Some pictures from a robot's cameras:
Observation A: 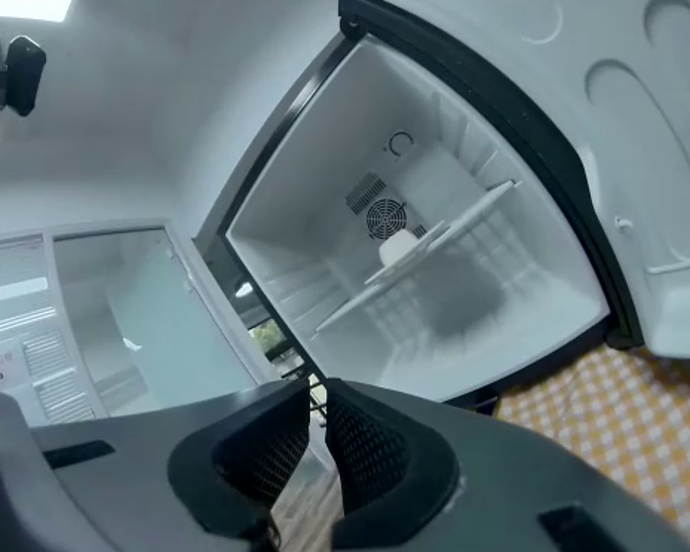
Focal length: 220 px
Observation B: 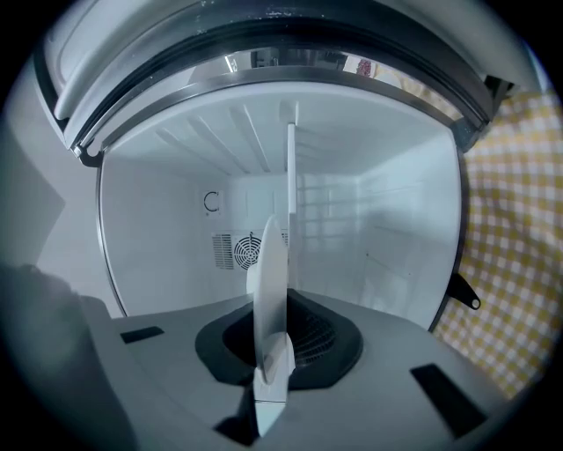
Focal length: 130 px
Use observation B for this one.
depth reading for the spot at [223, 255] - 295 millimeters
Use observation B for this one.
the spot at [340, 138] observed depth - 124 millimeters
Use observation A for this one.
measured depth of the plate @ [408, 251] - 296 millimeters
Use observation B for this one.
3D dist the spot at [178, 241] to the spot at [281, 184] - 240 millimeters
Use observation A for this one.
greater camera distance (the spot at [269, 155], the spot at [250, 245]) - The spot at [250, 245]
